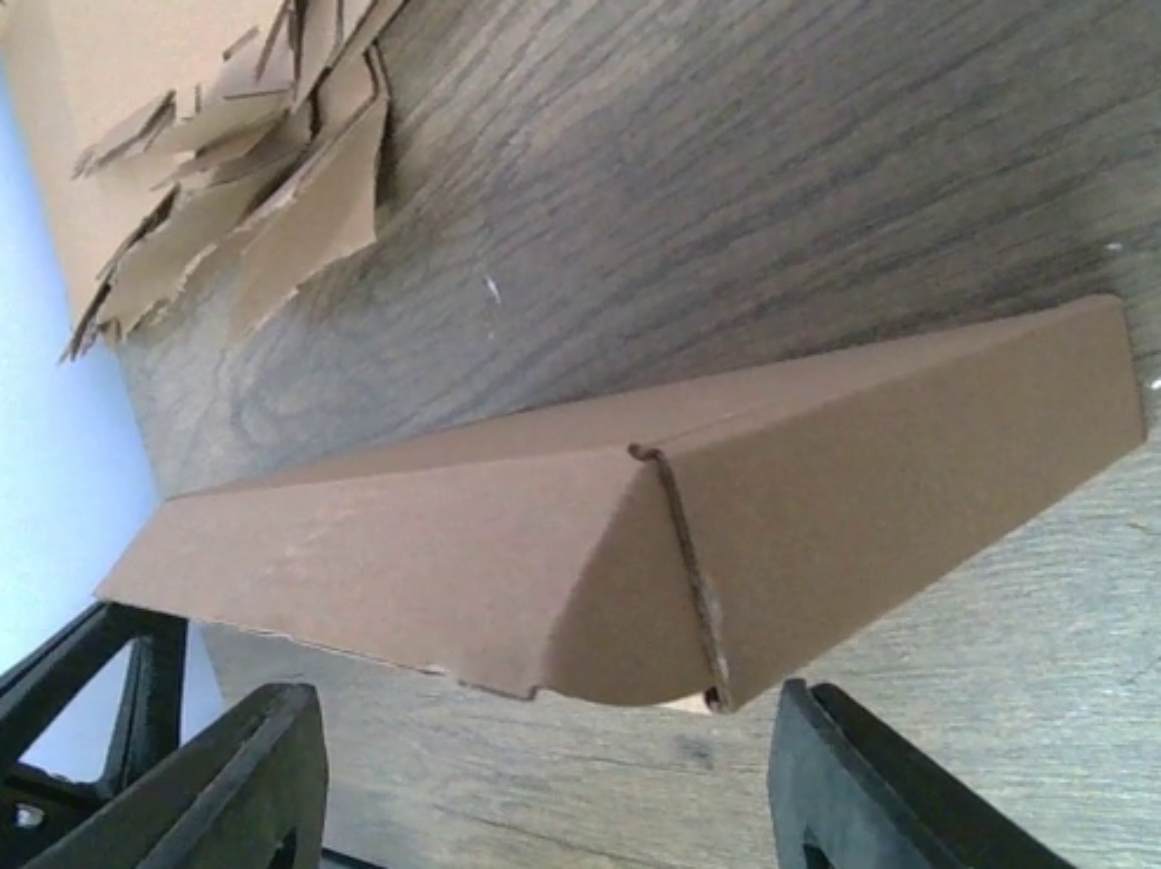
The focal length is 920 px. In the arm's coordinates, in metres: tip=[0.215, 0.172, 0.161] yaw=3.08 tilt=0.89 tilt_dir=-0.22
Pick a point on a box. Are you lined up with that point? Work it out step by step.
Box: at (661, 546)
Where the gripper would land, going straight down: (1120, 436)
Error right in the picture ≈ 0.000 m
Error up in the picture ≈ 0.017 m (measured in the arm's xy plane; from this camera angle, the point appears below the landing spot)
Picture right, in the arm's axes = (cos(yaw), sin(yaw)) = (cos(3.08), sin(3.08)) = (-0.998, 0.062)
Picture up, in the arm's axes = (-sin(yaw), cos(yaw)) = (-0.062, -0.998)
Move = error right · picture right + error up · picture up = 0.000 · (-0.998, 0.062) + 0.017 · (-0.062, -0.998) = (-0.001, -0.017) m
New position = tip + move = (0.215, 0.172) + (-0.001, -0.017) = (0.214, 0.155) m
Distance to move = √((-0.001)² + (-0.017)²) = 0.017 m
Lined up (within 0.02 m)? 0.017 < 0.02, so yes
